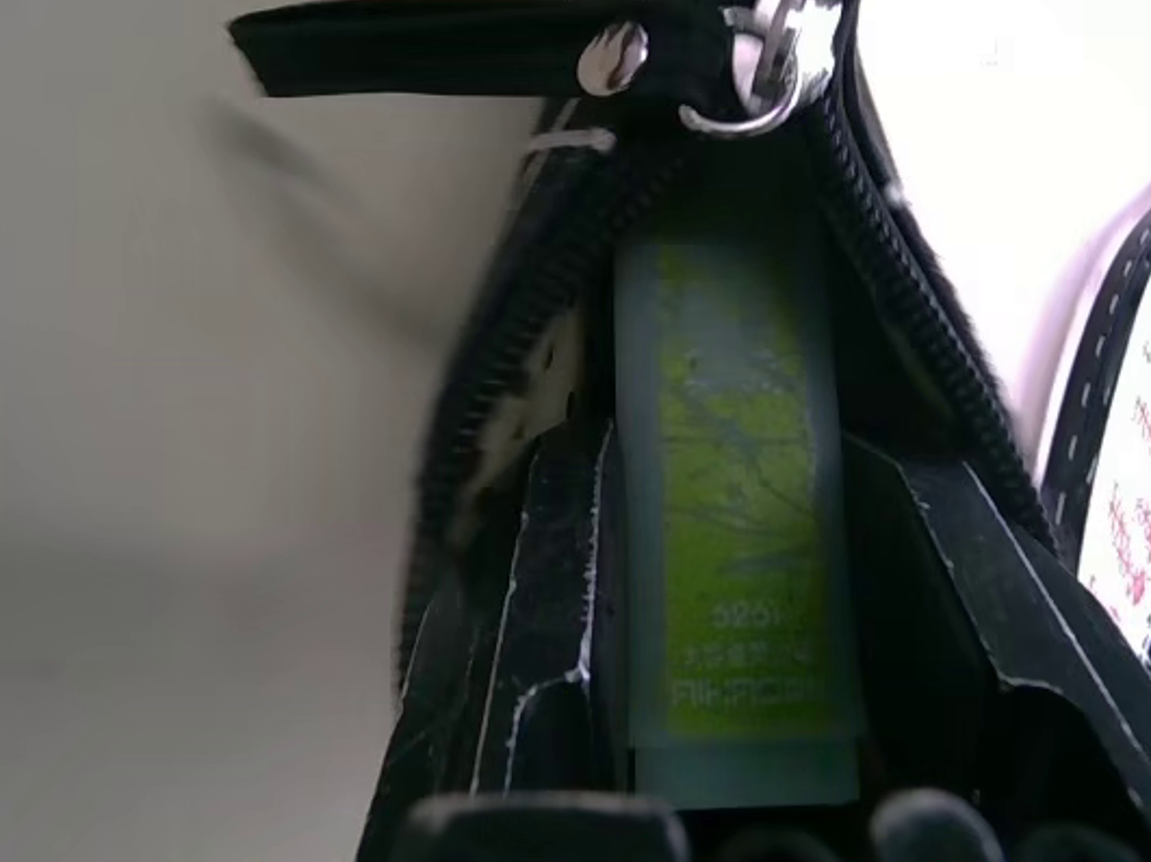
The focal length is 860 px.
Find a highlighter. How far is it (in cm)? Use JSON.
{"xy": [733, 503], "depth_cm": 7.7}
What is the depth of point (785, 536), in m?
0.076
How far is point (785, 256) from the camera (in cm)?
8.2
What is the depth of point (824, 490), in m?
0.078
